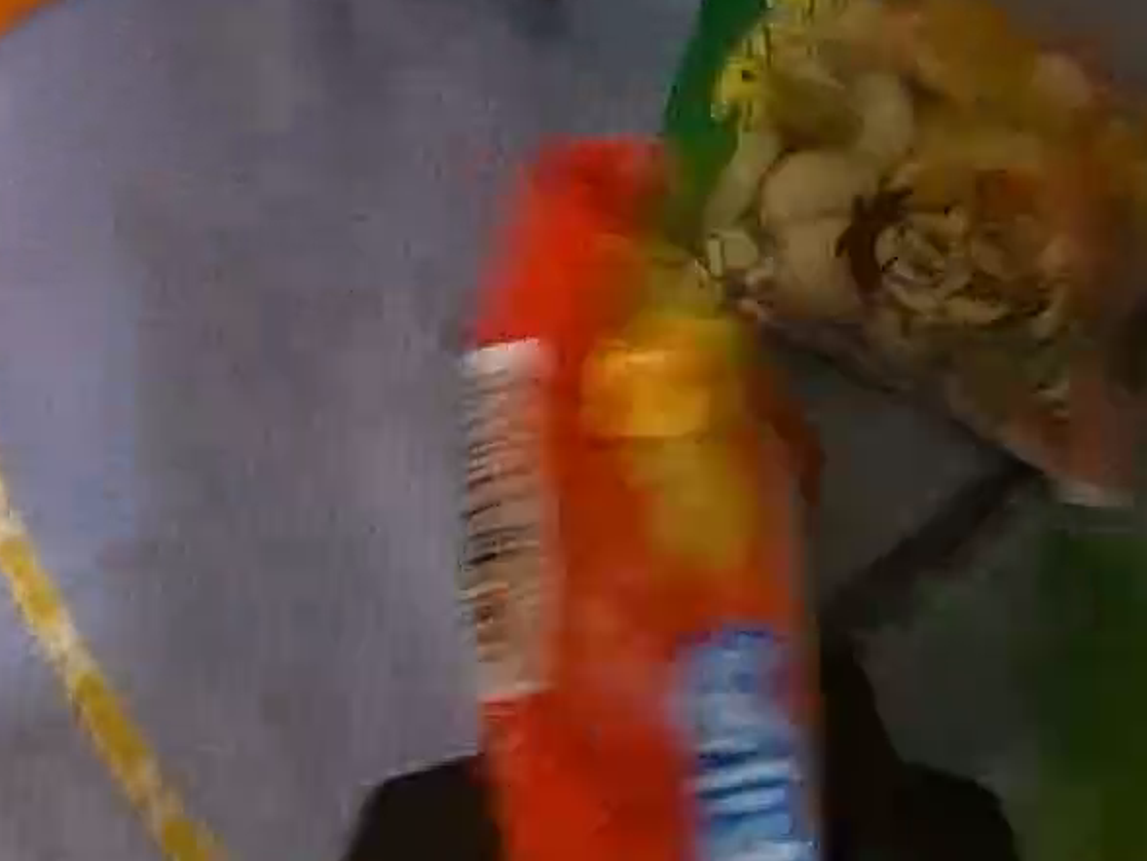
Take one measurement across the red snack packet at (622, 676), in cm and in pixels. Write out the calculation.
Physical size ≈ 2.4 cm
Endpoints: (481, 689), (810, 659)
Size in pixels = √((810 − 481)² + (689 − 659)²) = 330 px
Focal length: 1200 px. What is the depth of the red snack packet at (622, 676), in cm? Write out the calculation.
Depth = focal length × physical size ÷ size in pixels = 1200 × 2.4 ÷ 330 = 8.7 cm
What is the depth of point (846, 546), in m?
0.129
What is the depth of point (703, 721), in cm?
8.4
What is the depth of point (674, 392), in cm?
8.8
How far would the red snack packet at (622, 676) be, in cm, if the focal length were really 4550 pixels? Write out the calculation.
Depth = focal length × physical size ÷ size in pixels = 4550 × 2.4 ÷ 330 = 33.1 cm
